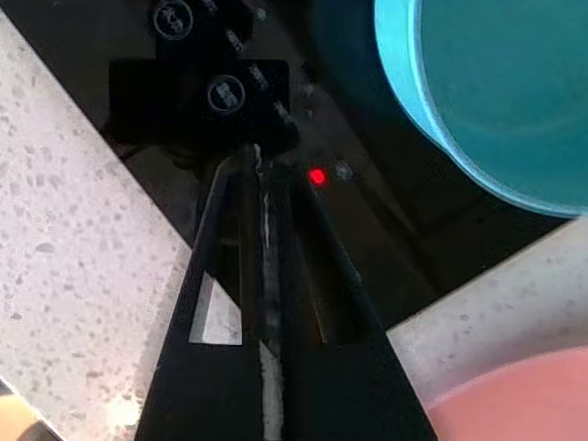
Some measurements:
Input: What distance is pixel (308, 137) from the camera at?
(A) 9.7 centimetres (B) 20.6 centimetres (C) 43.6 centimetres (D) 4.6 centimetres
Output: (B) 20.6 centimetres
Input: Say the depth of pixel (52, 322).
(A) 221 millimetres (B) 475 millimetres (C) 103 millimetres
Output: (A) 221 millimetres
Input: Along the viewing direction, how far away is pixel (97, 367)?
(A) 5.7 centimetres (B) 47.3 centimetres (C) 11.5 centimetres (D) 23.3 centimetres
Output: (D) 23.3 centimetres
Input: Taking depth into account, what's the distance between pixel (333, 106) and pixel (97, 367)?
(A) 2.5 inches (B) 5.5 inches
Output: (B) 5.5 inches
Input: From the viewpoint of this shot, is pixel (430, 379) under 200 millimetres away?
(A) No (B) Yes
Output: (A) No
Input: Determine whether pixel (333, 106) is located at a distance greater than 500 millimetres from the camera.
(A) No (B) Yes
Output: (A) No
